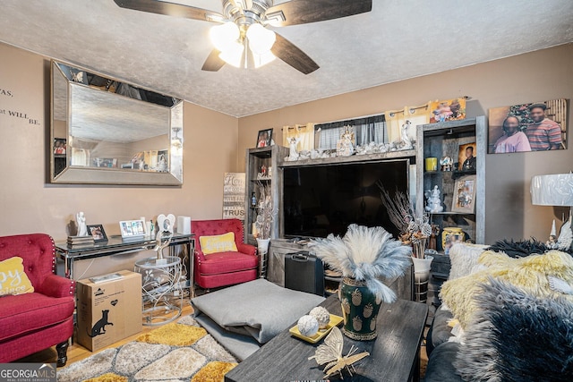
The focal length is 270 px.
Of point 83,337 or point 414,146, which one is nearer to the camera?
point 83,337

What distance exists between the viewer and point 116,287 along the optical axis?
2.26 metres

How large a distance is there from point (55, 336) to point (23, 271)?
26.3 inches

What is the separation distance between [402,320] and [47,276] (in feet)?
8.75

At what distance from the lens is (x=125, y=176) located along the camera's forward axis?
10.0 feet

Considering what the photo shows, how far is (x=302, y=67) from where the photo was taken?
6.73ft

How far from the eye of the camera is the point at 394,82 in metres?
3.04

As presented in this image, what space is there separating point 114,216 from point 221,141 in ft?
6.04

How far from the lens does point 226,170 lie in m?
4.30

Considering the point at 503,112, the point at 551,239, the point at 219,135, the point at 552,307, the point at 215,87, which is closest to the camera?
the point at 552,307

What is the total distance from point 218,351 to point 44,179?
229cm

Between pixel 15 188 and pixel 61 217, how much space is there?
1.41 ft

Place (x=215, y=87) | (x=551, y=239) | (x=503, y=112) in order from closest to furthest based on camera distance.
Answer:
(x=551, y=239)
(x=503, y=112)
(x=215, y=87)

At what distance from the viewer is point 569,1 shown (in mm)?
1757

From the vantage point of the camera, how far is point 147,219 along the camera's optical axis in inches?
131

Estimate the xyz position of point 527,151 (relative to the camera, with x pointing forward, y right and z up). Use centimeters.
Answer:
(235, 212, 35)

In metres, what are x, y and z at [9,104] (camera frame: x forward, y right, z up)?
(2.36, -2.44, 0.76)

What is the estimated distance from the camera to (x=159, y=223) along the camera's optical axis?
124 inches

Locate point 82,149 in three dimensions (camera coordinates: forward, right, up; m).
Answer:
(2.72, -2.07, 0.42)

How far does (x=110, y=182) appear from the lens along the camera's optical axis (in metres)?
2.93

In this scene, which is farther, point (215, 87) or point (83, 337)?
point (215, 87)

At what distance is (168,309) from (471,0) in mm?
3670

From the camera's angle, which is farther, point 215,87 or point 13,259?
point 215,87
